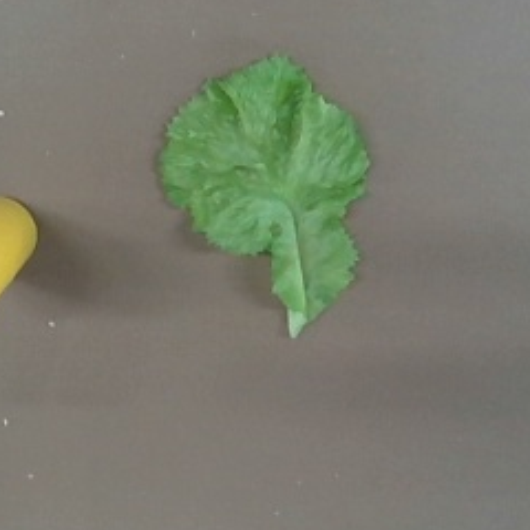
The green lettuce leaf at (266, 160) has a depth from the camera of 517 millimetres.
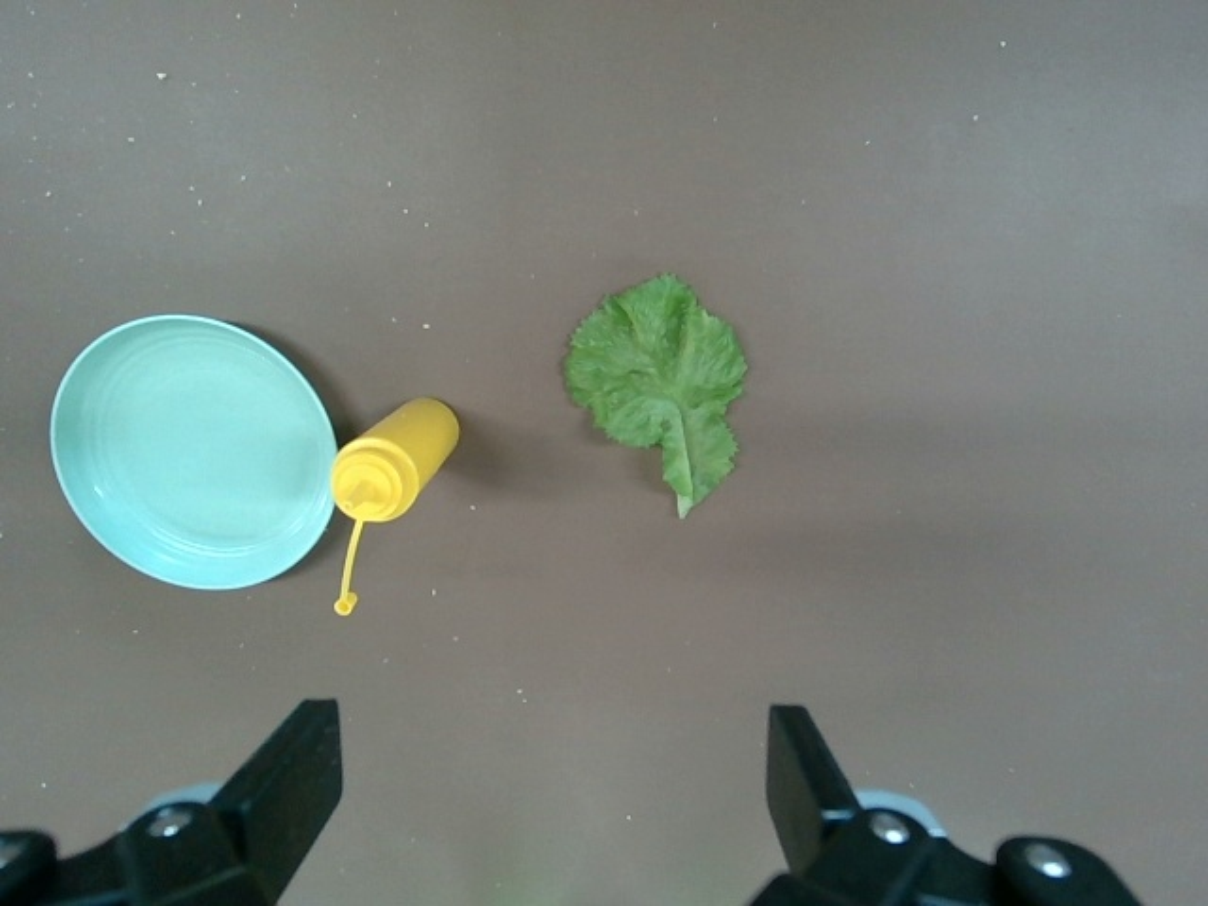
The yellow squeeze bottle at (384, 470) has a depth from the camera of 380 millimetres.
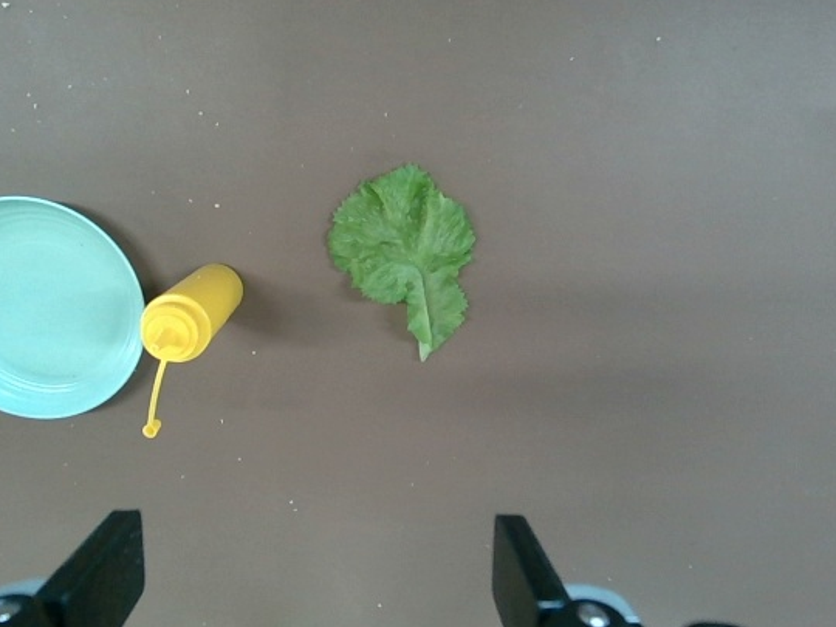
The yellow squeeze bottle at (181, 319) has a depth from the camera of 387 millimetres.
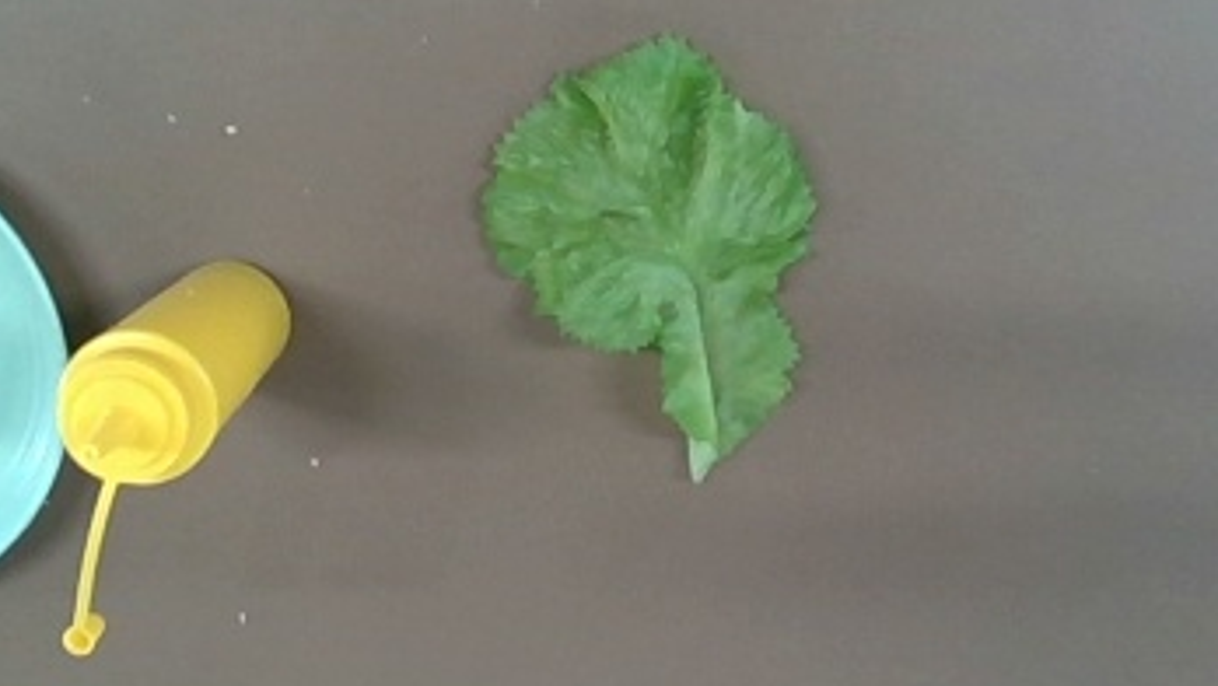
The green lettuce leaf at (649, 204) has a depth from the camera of 519 millimetres.
